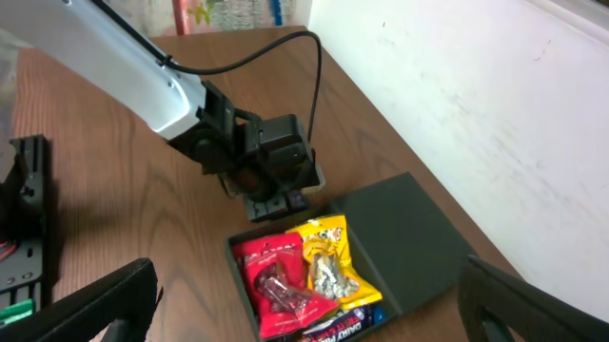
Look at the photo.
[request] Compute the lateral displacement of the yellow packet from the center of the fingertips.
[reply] right 5 cm
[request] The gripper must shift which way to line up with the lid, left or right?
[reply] right
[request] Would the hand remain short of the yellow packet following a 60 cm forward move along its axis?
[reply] no
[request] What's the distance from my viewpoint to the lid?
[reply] 49 cm
